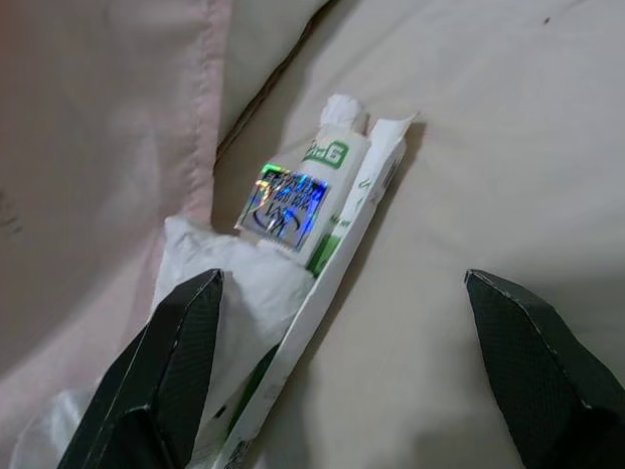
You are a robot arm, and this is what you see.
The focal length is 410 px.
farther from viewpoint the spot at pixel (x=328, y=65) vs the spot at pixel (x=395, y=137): spot at pixel (x=328, y=65)
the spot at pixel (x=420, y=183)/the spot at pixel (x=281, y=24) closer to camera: spot at pixel (x=420, y=183)
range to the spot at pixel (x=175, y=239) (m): 0.125
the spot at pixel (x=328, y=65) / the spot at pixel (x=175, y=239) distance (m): 0.106
